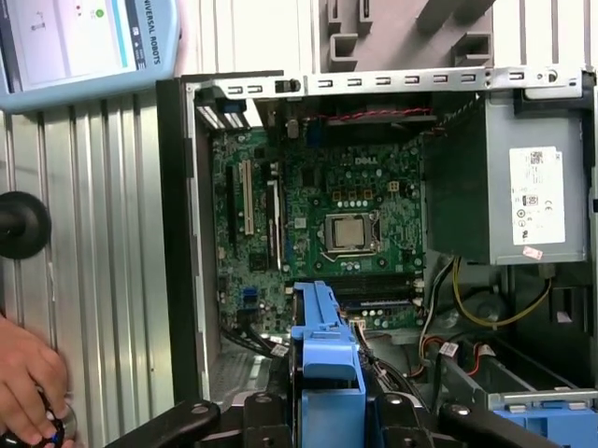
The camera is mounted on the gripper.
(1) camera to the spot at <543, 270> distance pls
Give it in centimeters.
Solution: That's 36.1 centimeters.
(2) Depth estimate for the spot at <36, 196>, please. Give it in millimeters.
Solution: The camera is 452 millimeters from the spot at <36, 196>.
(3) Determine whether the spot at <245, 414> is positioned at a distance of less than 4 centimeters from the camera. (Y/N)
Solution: N
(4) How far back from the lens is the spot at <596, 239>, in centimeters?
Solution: About 28.7 centimeters.
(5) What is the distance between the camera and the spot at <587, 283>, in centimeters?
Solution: 29.8 centimeters or so.
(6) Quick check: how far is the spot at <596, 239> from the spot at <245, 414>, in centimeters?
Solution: roughly 31.4 centimeters
